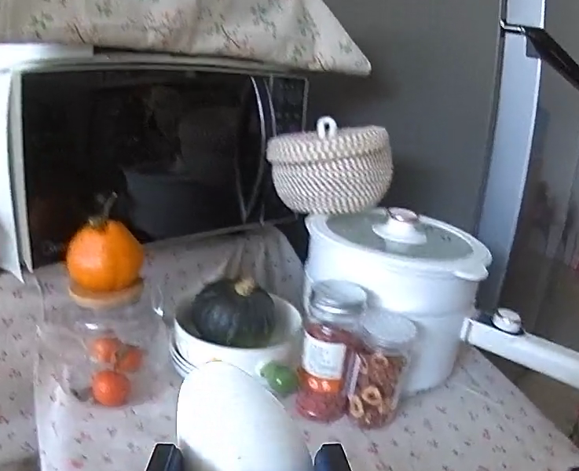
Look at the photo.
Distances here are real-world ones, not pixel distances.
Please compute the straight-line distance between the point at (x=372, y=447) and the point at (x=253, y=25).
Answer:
about 568 mm
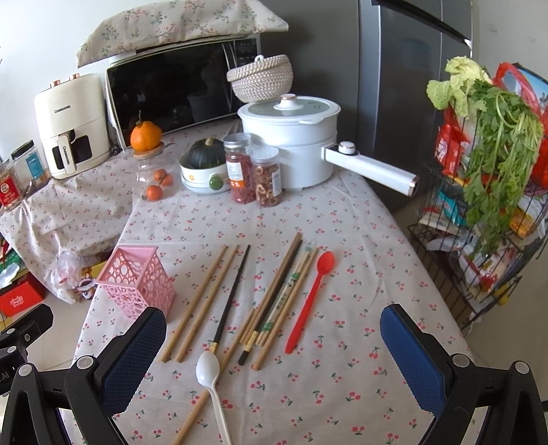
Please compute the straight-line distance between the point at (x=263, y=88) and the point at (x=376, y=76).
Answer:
about 312 mm
